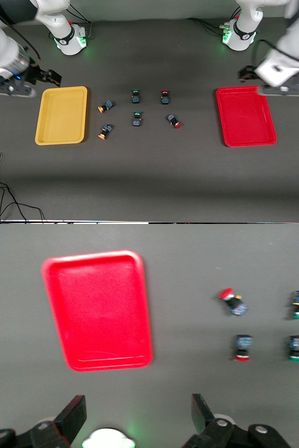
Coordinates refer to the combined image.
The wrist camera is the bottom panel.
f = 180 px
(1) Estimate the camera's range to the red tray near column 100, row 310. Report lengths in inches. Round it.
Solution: 21 inches
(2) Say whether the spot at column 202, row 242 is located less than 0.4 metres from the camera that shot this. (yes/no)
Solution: no
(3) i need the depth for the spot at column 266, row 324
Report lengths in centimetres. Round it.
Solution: 54 centimetres
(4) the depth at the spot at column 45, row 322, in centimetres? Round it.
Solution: 55 centimetres
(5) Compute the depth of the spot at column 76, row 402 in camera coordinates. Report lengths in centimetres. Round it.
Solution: 13 centimetres
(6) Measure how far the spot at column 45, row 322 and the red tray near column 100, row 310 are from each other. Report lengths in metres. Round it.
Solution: 0.18 metres
